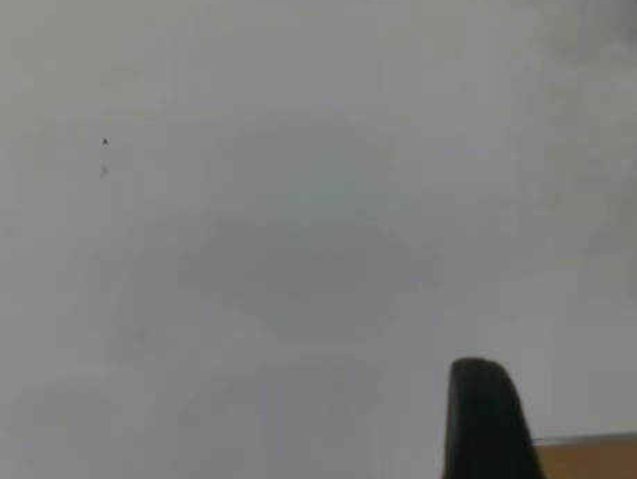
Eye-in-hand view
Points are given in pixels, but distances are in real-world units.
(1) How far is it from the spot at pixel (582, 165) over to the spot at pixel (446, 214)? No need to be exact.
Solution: 0.09 meters
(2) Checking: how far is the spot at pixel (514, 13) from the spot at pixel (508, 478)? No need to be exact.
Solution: 0.53 meters
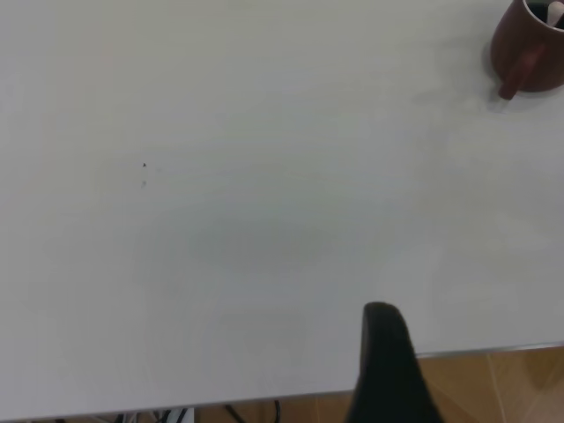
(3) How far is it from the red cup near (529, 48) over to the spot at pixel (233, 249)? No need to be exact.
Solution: 0.34 meters
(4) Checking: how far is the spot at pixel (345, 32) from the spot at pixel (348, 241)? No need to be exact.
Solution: 0.26 meters
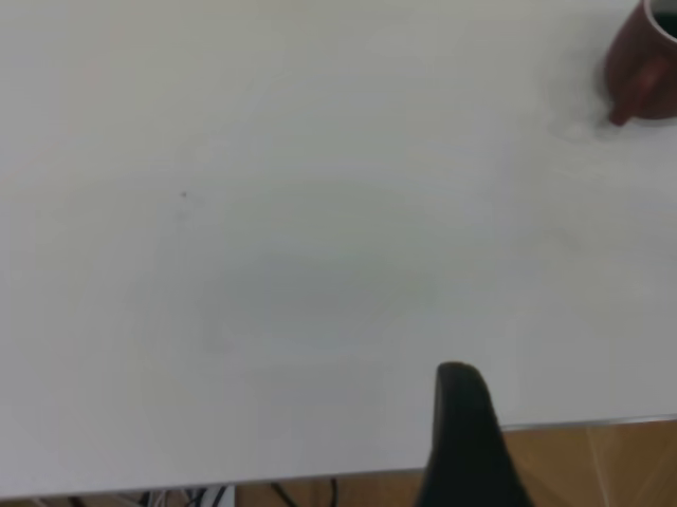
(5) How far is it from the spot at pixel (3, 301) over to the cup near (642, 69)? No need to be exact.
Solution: 0.53 meters
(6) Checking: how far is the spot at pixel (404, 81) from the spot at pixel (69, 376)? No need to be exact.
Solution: 0.38 meters
